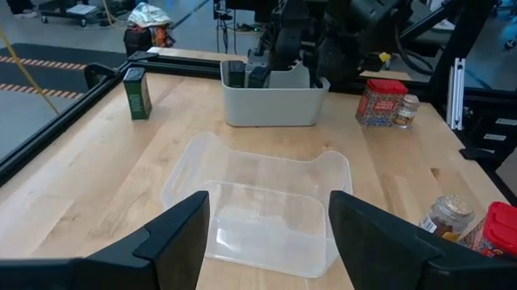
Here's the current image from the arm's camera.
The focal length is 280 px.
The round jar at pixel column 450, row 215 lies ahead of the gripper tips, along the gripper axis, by 18.1 cm.
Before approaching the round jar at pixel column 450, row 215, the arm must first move 22.8 cm to the right and 11.5 cm down.
